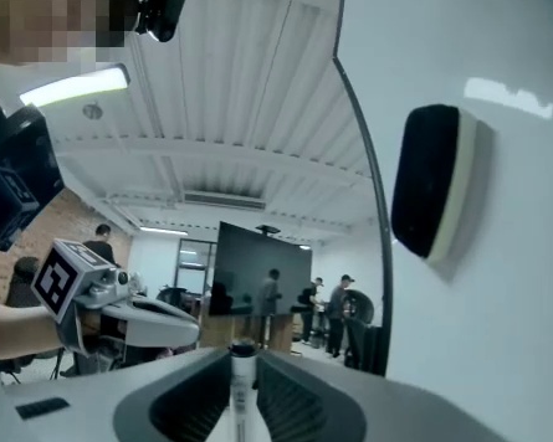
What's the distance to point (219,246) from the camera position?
Approximately 132 centimetres
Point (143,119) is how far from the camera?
Approximately 177 centimetres
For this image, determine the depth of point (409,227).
Approximately 14 centimetres
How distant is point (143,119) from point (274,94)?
Approximately 148 centimetres
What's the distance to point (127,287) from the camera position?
Approximately 18 centimetres
